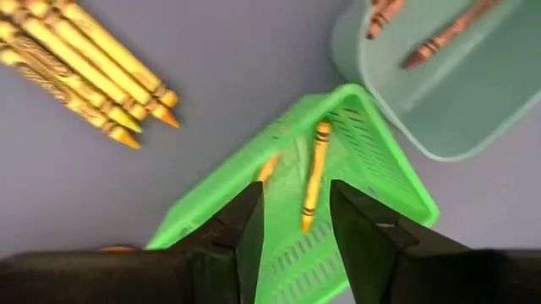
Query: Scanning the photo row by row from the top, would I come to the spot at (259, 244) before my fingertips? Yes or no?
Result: No
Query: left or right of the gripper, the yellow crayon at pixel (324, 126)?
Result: right
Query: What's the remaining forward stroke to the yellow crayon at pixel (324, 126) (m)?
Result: 0.087
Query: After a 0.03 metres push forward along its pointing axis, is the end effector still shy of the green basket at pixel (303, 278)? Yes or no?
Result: Yes
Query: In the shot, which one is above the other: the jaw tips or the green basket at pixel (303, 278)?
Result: The jaw tips
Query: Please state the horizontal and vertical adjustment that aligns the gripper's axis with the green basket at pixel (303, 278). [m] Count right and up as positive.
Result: [0.012, -0.100]
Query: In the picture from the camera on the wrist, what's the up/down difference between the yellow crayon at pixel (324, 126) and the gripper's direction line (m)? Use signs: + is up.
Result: 0.006
